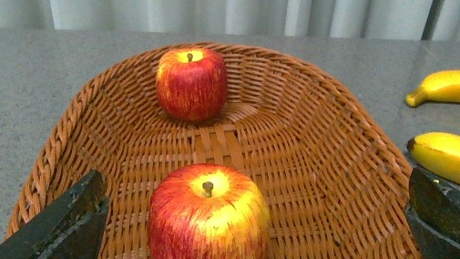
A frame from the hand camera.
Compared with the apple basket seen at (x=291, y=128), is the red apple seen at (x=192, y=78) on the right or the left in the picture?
Left
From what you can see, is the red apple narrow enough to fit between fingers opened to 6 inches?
Yep
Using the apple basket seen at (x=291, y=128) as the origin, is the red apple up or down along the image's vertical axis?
Up
